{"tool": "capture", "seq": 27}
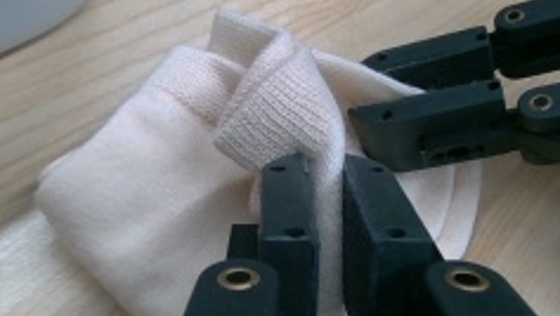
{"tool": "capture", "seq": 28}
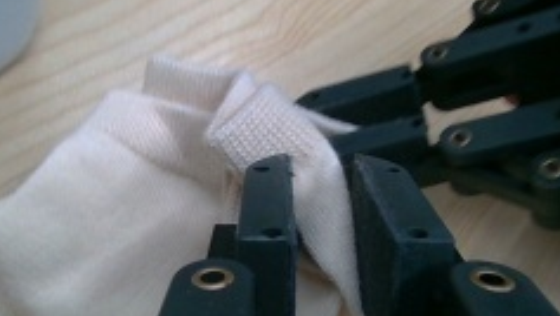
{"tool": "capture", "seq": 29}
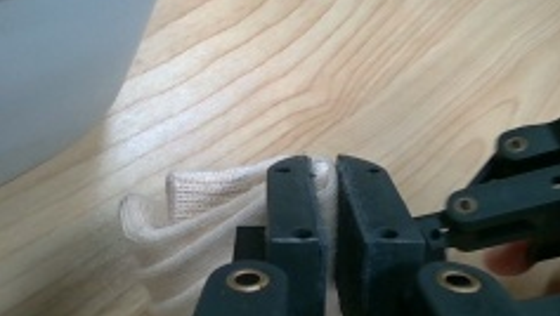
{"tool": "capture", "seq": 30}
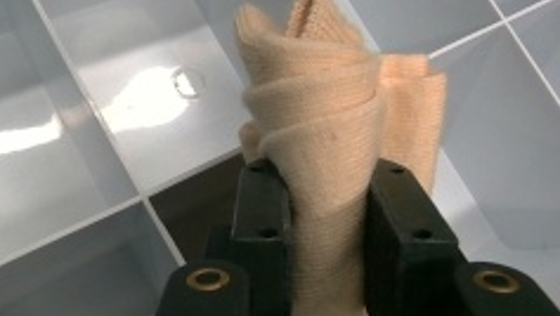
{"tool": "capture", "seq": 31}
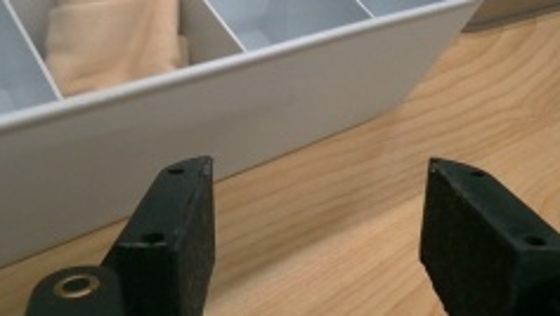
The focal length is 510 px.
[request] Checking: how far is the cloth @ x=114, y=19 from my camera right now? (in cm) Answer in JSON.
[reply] {"value_cm": 17.1}
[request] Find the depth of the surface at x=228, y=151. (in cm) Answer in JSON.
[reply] {"value_cm": 18.2}
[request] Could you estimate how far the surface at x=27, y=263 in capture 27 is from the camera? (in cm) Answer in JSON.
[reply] {"value_cm": 11.6}
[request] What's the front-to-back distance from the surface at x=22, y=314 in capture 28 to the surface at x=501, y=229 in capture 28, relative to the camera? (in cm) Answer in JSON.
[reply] {"value_cm": 8.2}
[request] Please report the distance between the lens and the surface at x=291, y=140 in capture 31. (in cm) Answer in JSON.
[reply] {"value_cm": 20.9}
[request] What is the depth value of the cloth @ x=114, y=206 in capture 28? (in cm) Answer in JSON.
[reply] {"value_cm": 10.6}
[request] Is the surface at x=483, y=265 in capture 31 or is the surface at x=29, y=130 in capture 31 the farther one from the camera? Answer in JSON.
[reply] {"value": "surface at x=29, y=130 in capture 31"}
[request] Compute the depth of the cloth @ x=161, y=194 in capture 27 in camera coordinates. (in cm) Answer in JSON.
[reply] {"value_cm": 9.6}
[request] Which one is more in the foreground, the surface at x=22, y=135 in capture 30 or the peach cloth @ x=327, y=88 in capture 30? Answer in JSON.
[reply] {"value": "peach cloth @ x=327, y=88 in capture 30"}
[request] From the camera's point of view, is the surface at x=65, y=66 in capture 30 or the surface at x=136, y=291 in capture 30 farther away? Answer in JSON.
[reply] {"value": "surface at x=136, y=291 in capture 30"}
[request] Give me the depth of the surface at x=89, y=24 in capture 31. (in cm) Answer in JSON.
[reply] {"value_cm": 16.7}
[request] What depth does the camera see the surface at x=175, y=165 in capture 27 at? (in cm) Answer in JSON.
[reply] {"value_cm": 9.9}
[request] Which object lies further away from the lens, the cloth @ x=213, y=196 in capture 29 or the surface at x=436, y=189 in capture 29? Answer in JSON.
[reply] {"value": "surface at x=436, y=189 in capture 29"}
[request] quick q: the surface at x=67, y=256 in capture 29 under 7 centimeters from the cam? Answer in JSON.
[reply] {"value": false}
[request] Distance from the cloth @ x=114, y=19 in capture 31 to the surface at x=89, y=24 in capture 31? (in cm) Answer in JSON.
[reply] {"value_cm": 0.9}
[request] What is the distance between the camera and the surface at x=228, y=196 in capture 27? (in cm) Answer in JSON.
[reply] {"value_cm": 10.3}
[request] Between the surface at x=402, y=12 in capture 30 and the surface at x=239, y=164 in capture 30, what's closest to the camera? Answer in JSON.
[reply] {"value": "surface at x=239, y=164 in capture 30"}
